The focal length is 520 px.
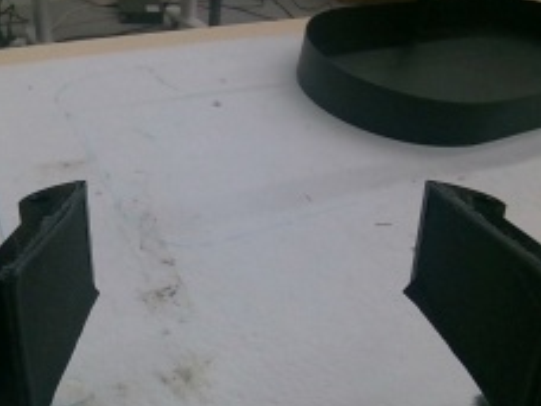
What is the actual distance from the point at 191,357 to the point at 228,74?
234 mm

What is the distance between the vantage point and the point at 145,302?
7.77 inches

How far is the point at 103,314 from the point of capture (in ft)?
0.623

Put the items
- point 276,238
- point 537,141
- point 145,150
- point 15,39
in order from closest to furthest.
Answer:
point 276,238 → point 145,150 → point 537,141 → point 15,39

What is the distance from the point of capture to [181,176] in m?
0.265

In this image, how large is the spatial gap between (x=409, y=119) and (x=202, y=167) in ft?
0.420

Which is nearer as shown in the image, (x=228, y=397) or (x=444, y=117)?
(x=228, y=397)

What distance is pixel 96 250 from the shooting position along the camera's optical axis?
215mm

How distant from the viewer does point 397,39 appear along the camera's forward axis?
0.449m

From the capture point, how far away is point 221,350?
187 mm

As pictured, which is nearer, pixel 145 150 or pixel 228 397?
pixel 228 397

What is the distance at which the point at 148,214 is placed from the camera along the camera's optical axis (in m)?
0.238

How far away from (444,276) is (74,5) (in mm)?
2358

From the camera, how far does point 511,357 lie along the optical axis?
82 millimetres

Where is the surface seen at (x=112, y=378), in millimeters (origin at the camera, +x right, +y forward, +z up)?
(-54, 170, -60)

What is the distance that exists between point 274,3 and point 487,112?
7.624ft

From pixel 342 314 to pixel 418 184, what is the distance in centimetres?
11.1

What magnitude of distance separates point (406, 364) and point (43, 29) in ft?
5.813

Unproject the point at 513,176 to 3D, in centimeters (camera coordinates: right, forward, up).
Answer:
(13.7, 31.2, 1.5)

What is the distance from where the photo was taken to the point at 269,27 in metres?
0.452

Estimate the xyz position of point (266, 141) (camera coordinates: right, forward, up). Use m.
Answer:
(-0.003, 0.303, 0.036)

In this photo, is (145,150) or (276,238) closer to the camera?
(276,238)

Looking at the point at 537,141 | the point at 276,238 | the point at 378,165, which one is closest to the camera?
the point at 276,238
